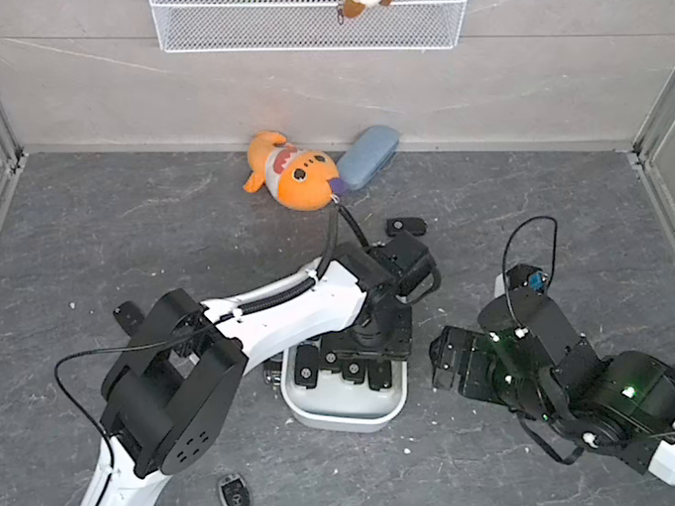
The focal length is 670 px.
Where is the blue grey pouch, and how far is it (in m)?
(370, 148), 1.201 m
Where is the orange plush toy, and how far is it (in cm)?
(304, 180), 107.2 cm
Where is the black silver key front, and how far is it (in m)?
(235, 493), 0.834 m
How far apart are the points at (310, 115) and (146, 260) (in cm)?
39.3
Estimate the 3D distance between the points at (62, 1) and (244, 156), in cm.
38.9
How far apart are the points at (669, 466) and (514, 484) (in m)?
0.382
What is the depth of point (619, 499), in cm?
83.9
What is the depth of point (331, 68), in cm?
113.4
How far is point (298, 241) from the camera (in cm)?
110.9
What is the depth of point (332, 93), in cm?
117.7
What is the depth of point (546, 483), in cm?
85.2
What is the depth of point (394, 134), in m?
1.241
